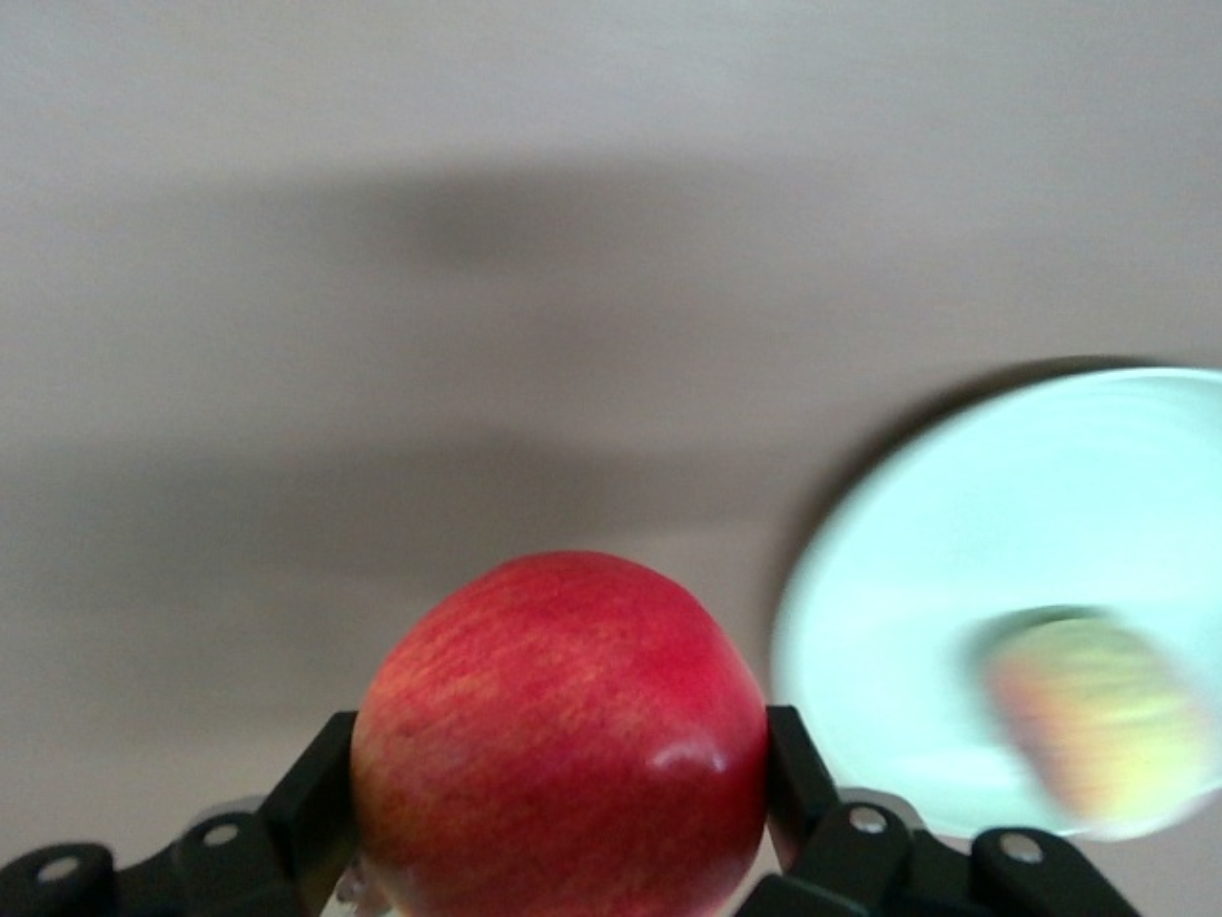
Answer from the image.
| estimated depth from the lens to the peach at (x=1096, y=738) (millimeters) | 265 |
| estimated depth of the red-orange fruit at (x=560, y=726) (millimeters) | 119 |
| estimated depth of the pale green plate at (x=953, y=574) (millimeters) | 301 |
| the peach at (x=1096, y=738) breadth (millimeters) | 62 |
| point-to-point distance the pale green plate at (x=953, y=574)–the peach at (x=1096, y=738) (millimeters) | 74 |
